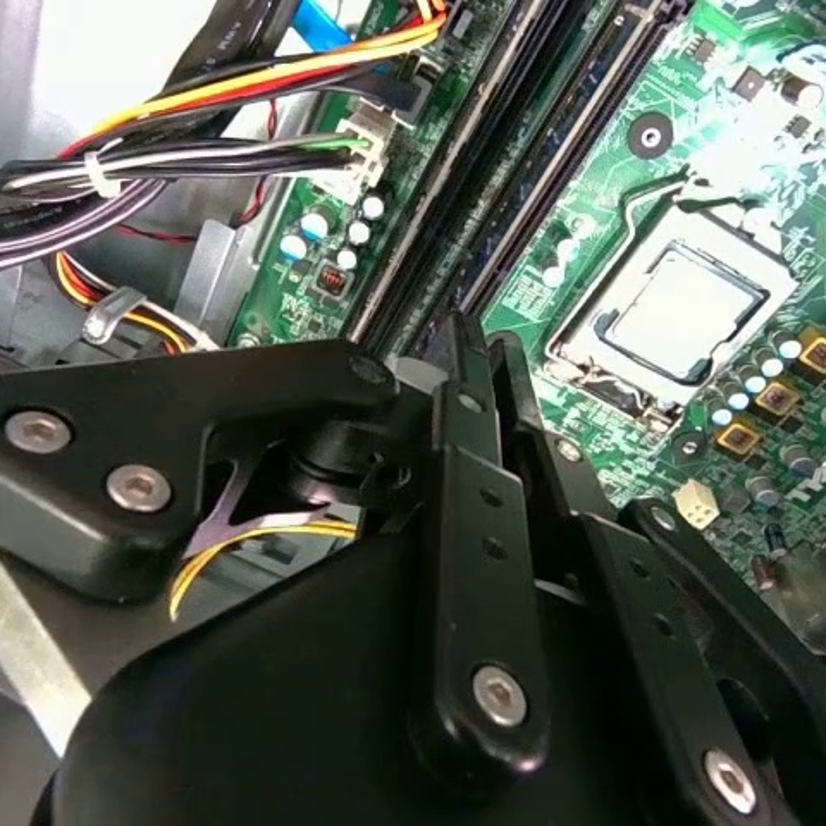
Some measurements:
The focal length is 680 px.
**Question:** Measure the width of the processor socket at pixel x=689, y=291 from the image. Use inches. Reply in plain English.
**Answer:** About 2.6 inches, judging by the image.

